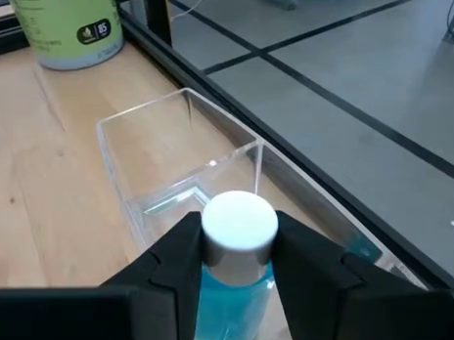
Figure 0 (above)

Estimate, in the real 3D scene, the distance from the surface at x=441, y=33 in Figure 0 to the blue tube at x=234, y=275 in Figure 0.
269 cm.
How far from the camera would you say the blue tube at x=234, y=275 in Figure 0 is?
9 cm.
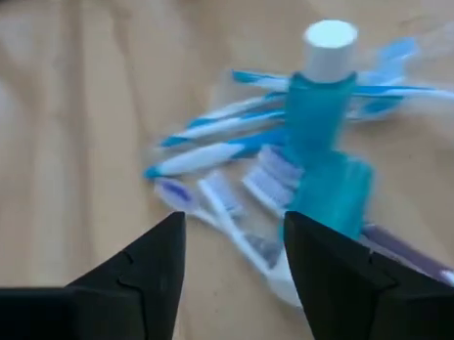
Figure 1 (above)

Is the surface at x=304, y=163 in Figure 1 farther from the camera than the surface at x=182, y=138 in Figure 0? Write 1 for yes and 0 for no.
0
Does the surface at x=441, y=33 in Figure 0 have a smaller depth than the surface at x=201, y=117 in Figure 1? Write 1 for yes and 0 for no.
0
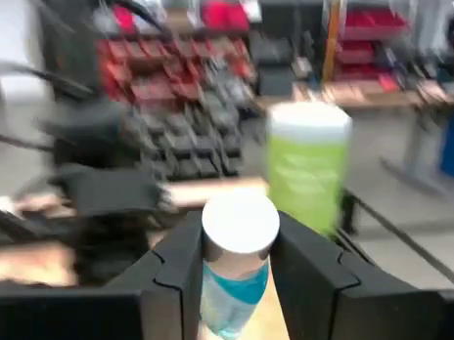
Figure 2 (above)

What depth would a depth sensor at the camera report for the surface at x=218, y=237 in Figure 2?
9 cm.
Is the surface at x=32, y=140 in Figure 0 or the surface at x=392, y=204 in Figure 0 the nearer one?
The surface at x=32, y=140 in Figure 0.
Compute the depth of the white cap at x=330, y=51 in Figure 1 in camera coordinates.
14 cm.
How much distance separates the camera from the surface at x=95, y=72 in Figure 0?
34 cm.
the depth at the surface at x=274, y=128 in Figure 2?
44 cm.
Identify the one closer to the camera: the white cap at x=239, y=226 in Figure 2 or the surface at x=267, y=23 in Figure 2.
The white cap at x=239, y=226 in Figure 2.
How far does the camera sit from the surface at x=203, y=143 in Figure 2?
219 cm.
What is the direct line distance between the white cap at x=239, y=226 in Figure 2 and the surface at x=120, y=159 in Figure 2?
18 cm.
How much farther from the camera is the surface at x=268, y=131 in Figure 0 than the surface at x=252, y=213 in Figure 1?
4 cm.
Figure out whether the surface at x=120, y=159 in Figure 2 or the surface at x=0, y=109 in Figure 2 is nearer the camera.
The surface at x=120, y=159 in Figure 2.
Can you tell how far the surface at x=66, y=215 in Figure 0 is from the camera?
21 cm.
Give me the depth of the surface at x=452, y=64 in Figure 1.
25 cm.
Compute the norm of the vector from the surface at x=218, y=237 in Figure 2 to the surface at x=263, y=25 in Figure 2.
486 cm.
